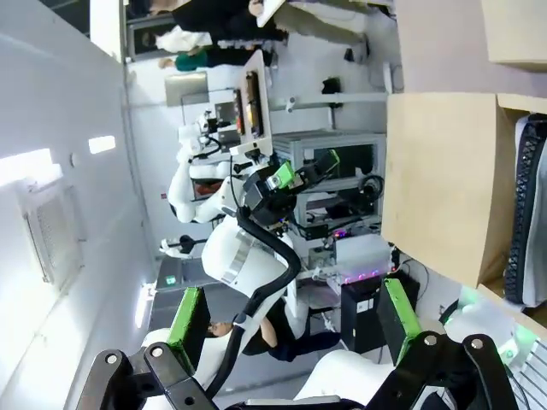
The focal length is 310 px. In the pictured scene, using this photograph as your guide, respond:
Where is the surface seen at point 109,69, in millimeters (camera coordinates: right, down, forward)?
(-2386, -2082, 3807)

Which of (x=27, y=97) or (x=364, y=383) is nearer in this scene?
(x=364, y=383)

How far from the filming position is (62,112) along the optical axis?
8.003 feet

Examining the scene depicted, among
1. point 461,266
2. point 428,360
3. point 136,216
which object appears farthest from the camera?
point 136,216

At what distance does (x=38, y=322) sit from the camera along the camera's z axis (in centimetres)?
166.7

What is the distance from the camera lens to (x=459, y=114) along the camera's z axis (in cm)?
31.1

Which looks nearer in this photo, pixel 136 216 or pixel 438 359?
pixel 438 359

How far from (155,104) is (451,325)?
5261 millimetres

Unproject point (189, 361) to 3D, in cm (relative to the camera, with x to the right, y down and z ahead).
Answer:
(-3.2, 5.8, 10.8)

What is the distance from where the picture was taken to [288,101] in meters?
1.69

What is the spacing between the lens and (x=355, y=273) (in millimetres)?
2125

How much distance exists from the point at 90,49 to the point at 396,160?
4.13 metres

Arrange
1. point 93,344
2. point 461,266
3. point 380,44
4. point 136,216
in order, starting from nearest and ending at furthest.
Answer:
point 461,266, point 380,44, point 93,344, point 136,216

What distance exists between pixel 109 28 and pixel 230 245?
5.26m

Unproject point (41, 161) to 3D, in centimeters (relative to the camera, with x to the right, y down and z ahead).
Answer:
(-189.2, -41.3, 203.3)

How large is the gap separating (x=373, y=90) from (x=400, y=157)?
69.10 inches

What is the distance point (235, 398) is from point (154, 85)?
4.77 m

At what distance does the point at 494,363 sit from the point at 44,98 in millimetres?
3061

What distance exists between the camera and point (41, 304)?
1.76m

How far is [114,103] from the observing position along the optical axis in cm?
396.4

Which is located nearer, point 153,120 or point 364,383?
point 364,383

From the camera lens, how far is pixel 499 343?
436 millimetres

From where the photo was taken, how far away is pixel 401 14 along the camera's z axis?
462 mm
